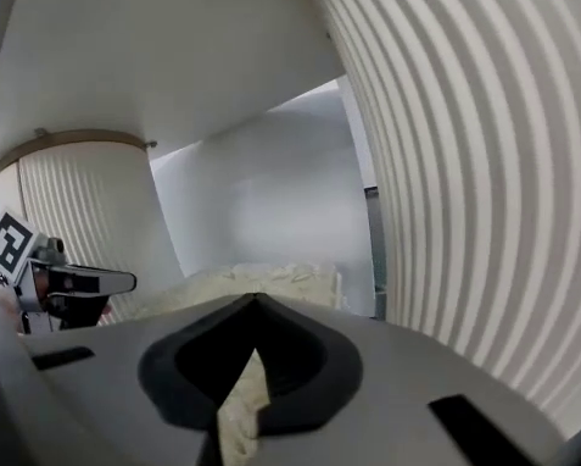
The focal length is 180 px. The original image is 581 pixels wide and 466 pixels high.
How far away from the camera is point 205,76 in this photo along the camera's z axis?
0.604 ft

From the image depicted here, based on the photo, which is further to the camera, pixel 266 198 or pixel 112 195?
pixel 266 198

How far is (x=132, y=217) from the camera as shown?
26.7 centimetres

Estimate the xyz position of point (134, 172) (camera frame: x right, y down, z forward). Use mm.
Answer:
(-311, -115, 273)

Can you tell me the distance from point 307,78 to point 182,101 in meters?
0.227

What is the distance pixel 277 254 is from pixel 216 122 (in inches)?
16.14

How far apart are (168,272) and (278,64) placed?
45.4cm

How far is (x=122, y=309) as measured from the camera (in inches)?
9.51

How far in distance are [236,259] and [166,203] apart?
356 mm

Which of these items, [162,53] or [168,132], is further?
[168,132]

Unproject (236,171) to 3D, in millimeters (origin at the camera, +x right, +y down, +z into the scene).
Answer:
(-159, -185, 515)

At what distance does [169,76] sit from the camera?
0.507ft

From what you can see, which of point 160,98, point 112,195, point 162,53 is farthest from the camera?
point 112,195

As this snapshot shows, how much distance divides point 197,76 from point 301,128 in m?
0.305

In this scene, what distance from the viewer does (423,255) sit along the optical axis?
12.6 centimetres

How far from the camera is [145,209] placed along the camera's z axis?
0.297 m

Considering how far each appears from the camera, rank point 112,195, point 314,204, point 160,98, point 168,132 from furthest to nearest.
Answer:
point 314,204
point 168,132
point 112,195
point 160,98

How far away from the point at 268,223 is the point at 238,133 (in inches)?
11.25

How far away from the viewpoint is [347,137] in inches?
16.52

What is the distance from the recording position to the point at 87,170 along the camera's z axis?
0.186m

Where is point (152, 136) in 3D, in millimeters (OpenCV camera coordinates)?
(-293, -206, 291)

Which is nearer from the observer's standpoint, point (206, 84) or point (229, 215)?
point (206, 84)

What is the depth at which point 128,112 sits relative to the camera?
0.184 m
